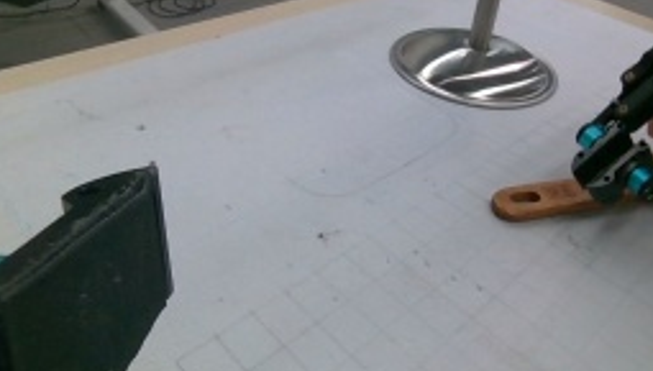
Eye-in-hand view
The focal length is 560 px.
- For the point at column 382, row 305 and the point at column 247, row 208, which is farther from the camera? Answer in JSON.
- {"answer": "point at column 247, row 208"}
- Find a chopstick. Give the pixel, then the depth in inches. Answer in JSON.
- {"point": null, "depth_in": null}
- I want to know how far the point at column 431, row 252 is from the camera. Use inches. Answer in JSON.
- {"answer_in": 12.0}
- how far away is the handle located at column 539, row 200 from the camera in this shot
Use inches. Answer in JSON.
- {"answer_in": 13.0}
